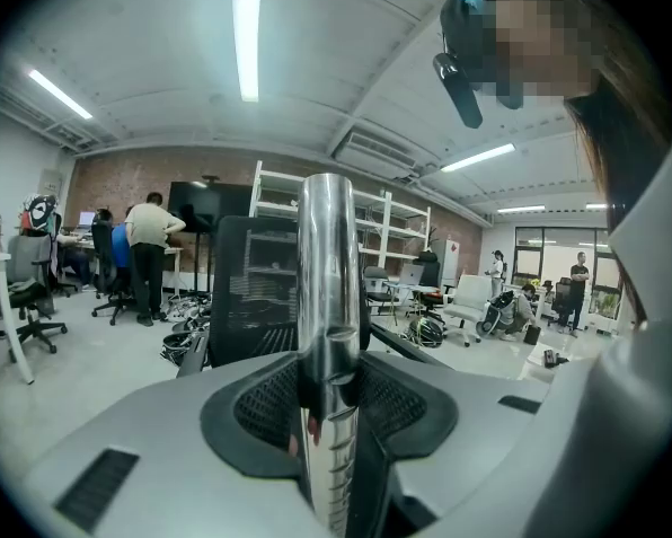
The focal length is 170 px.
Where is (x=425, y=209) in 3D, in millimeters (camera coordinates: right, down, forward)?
(2338, -1551, 4083)

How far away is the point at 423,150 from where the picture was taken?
254.1 centimetres

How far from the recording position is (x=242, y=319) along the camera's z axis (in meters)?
0.405

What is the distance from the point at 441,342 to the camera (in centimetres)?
182.1

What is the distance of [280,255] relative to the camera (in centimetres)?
51.2

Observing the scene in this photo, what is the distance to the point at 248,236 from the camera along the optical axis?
0.472 metres

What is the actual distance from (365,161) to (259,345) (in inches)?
133.48

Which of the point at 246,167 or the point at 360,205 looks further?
the point at 360,205

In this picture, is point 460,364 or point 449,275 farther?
point 449,275

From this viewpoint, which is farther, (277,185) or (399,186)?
(399,186)

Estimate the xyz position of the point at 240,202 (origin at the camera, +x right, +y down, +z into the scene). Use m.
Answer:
(-1.344, -0.952, 2.147)

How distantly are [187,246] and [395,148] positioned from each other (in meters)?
3.923

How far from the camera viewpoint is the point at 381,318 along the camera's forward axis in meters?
2.686

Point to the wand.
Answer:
(329,320)

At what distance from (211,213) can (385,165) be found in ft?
10.045

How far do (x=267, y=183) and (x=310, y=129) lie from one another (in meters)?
1.245

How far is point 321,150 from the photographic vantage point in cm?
308.5

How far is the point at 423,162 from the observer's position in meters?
3.047
